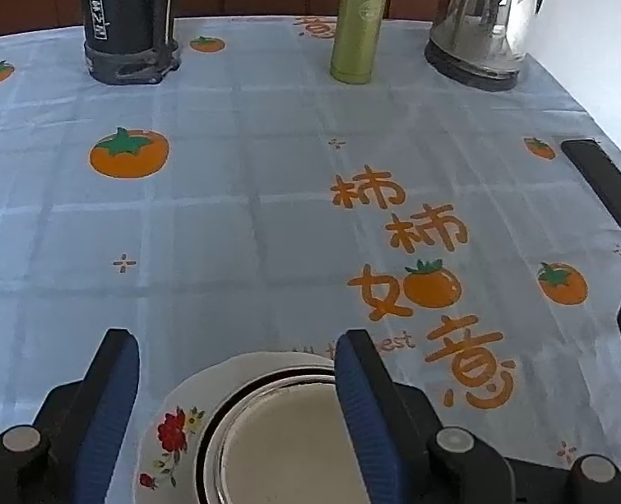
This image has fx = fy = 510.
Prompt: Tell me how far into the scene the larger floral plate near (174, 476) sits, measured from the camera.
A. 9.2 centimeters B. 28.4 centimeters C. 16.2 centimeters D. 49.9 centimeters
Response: B. 28.4 centimeters

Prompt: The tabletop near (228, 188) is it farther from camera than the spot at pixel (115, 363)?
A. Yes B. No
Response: A. Yes

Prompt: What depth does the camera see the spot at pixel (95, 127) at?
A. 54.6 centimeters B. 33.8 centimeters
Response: A. 54.6 centimeters

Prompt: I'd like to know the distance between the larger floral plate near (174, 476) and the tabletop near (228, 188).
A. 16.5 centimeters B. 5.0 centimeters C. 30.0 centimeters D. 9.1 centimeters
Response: C. 30.0 centimeters

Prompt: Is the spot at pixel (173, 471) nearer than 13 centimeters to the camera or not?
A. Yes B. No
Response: B. No

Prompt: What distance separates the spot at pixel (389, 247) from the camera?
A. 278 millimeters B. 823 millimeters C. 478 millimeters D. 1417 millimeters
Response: C. 478 millimeters

